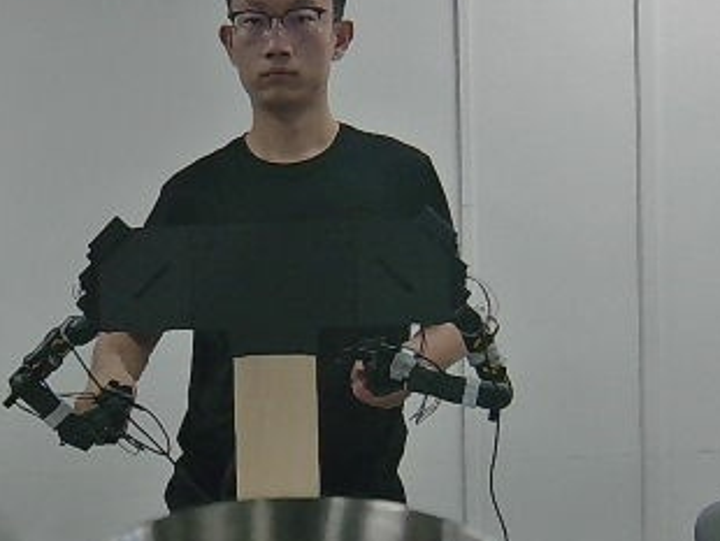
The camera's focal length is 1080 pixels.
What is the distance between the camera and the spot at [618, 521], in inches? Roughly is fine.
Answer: Approx. 104 in.
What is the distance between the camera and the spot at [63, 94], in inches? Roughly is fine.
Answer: Approx. 99 in.
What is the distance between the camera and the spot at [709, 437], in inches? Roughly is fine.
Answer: Approx. 105 in.
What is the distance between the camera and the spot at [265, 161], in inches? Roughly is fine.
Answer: Approx. 67 in.
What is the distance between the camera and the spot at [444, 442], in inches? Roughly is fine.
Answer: Approx. 101 in.
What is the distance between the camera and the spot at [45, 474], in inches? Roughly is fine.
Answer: Approx. 96 in.
